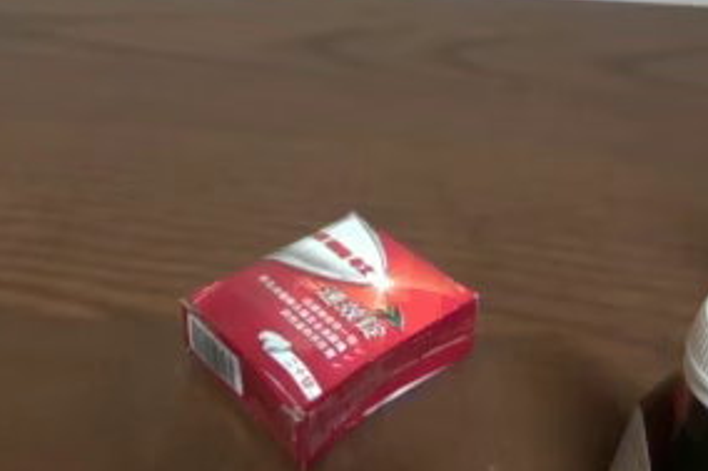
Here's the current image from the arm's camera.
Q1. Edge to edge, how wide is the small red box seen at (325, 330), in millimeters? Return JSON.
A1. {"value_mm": 84}

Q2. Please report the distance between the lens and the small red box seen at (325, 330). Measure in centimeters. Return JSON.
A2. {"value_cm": 27.8}

